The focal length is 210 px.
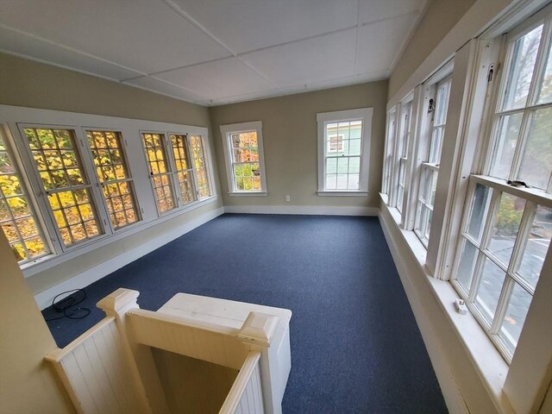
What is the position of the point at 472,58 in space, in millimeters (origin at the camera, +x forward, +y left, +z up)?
(1014, -953, 723)

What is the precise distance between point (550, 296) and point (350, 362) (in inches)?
47.8

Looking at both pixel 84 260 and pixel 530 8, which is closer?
pixel 530 8

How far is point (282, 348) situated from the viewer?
4.04 feet

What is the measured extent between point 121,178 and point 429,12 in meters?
3.73

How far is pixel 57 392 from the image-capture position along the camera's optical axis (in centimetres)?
87

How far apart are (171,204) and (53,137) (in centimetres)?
174

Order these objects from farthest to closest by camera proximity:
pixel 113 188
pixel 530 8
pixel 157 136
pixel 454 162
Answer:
1. pixel 157 136
2. pixel 113 188
3. pixel 454 162
4. pixel 530 8

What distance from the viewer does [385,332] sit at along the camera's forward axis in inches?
65.1

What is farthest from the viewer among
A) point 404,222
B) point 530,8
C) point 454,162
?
point 404,222

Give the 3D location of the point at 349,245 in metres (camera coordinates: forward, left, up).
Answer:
(3.08, -1.09, -0.57)

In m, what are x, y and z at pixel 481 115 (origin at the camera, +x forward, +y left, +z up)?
(1.05, -1.04, 0.46)

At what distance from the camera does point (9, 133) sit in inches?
75.9

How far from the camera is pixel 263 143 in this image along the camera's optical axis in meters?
4.42

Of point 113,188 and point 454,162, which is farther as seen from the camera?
point 113,188

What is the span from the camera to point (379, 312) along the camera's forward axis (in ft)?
6.06

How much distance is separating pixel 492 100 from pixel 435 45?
763mm

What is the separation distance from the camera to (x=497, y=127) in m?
1.00

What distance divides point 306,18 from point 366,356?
259 cm

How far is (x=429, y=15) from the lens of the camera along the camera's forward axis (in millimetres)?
1562

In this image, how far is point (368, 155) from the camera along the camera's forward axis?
3877 millimetres

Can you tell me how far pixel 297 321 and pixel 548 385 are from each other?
4.71 feet

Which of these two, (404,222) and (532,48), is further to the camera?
(404,222)
